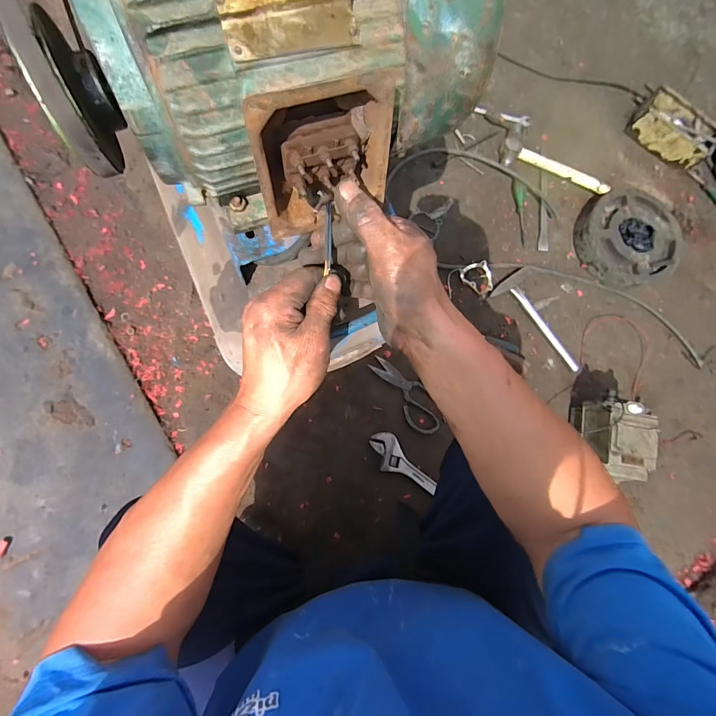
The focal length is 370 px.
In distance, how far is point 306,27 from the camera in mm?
220

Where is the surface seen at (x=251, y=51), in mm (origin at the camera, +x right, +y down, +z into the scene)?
(-61, -177, 215)

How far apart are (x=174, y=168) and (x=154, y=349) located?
19.26 inches

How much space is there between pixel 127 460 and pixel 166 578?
43.6 centimetres

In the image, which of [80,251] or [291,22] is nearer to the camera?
[291,22]

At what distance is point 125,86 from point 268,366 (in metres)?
0.19

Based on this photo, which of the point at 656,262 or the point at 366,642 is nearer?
the point at 366,642

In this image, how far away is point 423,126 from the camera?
11.77 inches

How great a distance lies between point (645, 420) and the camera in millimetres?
698

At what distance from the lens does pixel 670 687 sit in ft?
0.67

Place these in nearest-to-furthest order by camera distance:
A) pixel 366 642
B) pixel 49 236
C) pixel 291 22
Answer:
pixel 291 22 → pixel 366 642 → pixel 49 236

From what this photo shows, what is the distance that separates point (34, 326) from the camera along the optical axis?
0.62m

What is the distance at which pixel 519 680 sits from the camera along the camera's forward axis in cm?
23.0

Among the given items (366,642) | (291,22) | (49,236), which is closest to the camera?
(291,22)

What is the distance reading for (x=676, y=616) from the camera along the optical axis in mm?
238

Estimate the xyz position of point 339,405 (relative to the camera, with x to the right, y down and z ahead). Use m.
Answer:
(-0.037, 0.094, 0.733)

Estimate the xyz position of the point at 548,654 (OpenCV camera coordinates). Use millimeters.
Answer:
(126, 196, 246)

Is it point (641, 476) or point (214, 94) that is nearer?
point (214, 94)

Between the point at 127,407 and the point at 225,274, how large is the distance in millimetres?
384

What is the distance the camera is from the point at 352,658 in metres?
0.28

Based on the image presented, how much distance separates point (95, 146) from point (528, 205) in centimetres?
88.1

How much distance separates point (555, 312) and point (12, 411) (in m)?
1.06

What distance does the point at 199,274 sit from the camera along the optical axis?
0.44m
